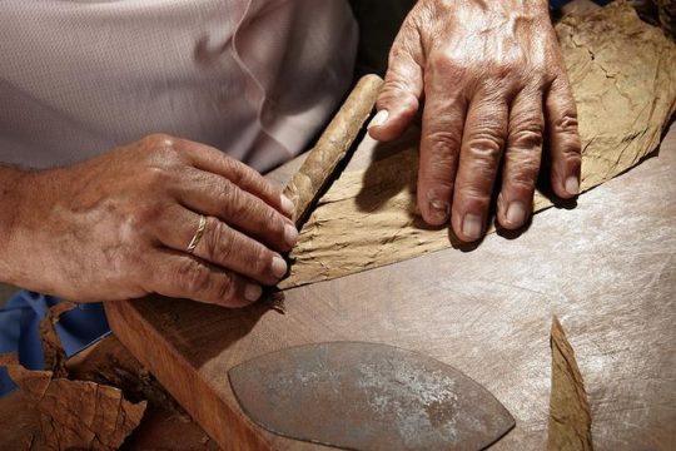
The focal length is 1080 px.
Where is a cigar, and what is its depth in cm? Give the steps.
Position in the image: (332, 147)
Opposite edges: (292, 218), (377, 75)
Span in pixels = √((377 − 292)² + (218 − 75)²) = 166 px
Actual span ≈ 10.5 cm
Distance from the camera = focal length × actual span ÷ span in pixels = 1080 × 10.5 ÷ 166 = 68.3 cm
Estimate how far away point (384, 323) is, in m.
0.582
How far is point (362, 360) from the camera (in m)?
0.563
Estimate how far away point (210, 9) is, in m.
0.680
